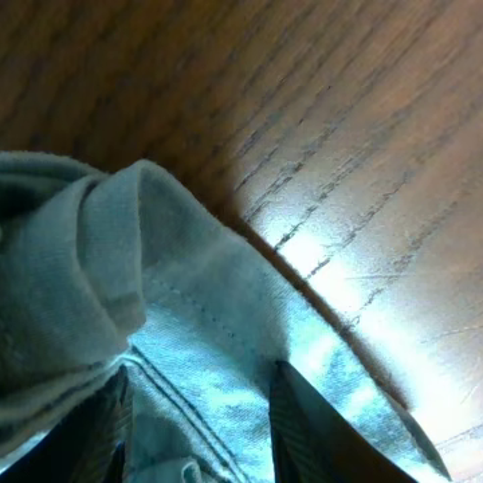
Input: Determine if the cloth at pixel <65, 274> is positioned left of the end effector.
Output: yep
